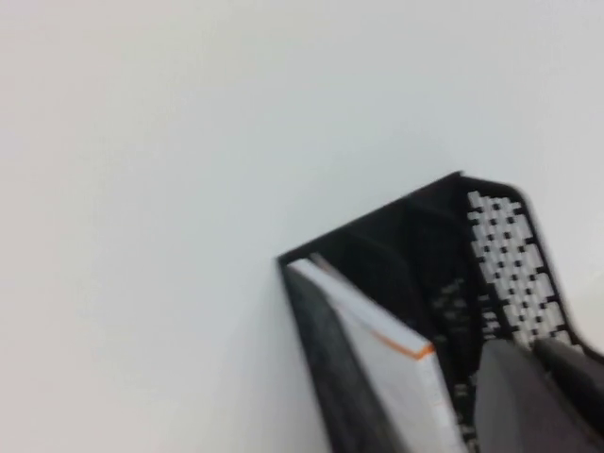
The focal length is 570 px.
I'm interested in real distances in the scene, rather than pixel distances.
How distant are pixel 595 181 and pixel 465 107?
0.274 metres

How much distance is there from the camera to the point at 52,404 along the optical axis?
0.484 metres

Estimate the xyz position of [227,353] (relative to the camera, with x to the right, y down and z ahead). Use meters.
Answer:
(-0.070, 0.118, 0.565)

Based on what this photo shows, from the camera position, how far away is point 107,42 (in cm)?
45.7

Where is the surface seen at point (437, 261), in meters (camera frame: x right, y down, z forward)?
(0.158, 0.031, 0.648)

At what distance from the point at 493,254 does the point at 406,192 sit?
12.7cm

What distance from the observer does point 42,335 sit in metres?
0.472

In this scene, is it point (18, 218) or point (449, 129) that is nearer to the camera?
point (18, 218)

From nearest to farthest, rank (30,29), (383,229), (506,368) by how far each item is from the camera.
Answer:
(506,368)
(30,29)
(383,229)

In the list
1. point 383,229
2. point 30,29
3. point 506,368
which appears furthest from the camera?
point 383,229

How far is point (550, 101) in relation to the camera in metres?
0.718

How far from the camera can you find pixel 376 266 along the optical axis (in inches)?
23.20

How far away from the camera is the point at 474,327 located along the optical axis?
69.6cm

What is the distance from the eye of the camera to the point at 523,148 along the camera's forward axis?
710mm

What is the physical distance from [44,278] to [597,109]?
70.5cm

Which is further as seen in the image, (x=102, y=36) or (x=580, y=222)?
(x=580, y=222)

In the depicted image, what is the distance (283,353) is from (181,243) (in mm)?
168

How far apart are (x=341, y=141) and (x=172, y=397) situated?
0.300 m

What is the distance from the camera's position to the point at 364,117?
586 mm

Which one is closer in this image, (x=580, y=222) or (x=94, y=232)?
(x=94, y=232)

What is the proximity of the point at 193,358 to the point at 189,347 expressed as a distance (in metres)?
0.012

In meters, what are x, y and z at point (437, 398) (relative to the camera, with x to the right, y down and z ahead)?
(0.098, 0.117, 0.405)

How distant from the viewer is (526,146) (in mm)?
713
